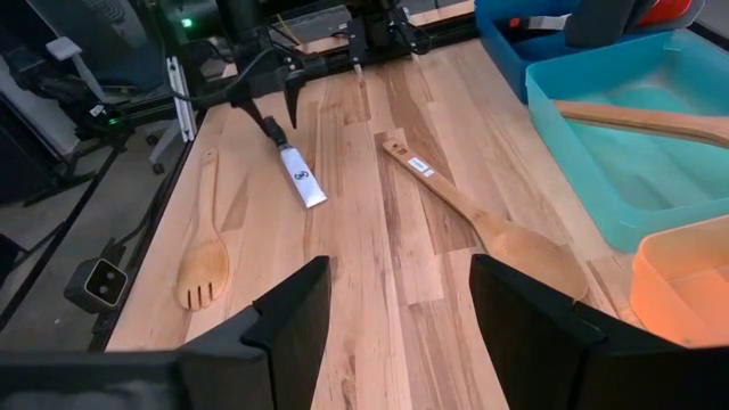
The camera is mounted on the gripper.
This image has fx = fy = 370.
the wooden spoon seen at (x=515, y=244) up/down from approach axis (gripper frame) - Down 10.3 centimetres
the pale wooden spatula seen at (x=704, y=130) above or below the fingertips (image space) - Above
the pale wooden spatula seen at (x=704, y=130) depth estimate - 32.7 centimetres
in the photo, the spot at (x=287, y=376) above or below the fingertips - Below
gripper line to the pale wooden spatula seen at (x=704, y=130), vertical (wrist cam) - Up 0.5 centimetres
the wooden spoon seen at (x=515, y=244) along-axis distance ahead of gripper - 22.4 centimetres
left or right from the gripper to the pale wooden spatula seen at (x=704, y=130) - Right
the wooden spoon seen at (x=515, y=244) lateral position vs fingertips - Right 12.7 centimetres
